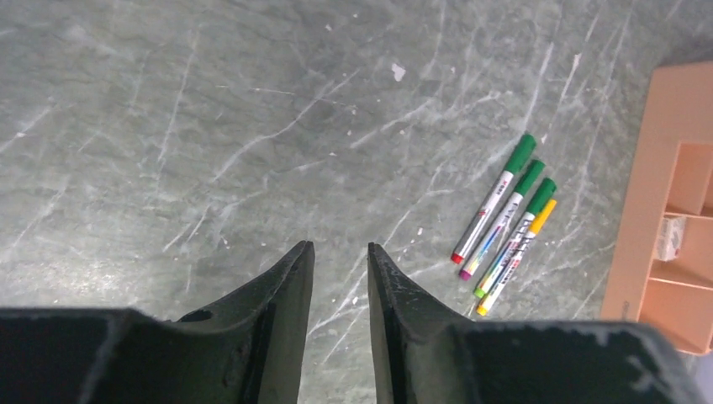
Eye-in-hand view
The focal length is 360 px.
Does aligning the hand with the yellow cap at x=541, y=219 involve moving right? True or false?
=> true
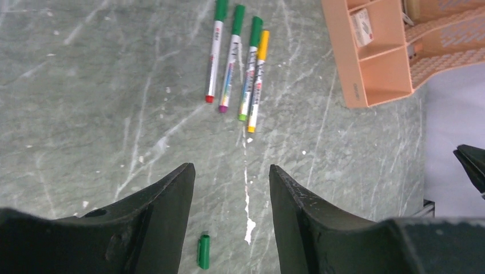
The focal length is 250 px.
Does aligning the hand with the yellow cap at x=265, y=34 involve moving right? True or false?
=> true
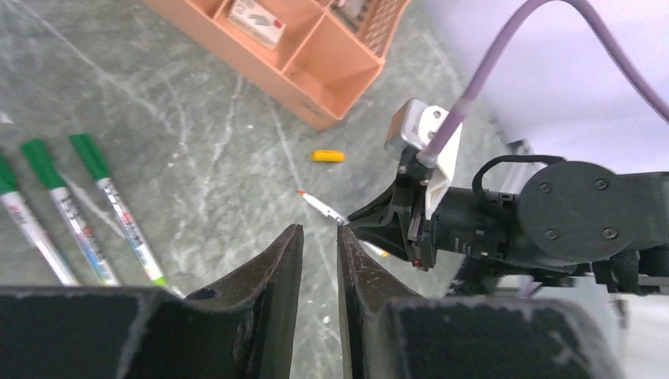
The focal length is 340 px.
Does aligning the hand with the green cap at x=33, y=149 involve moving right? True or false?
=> false
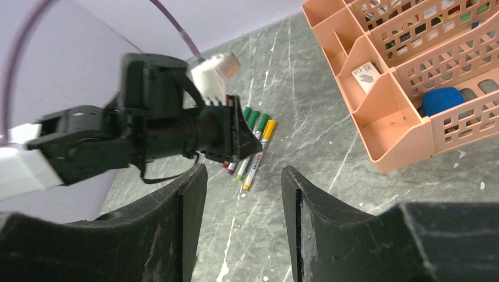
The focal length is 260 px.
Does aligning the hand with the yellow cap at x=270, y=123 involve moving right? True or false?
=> true
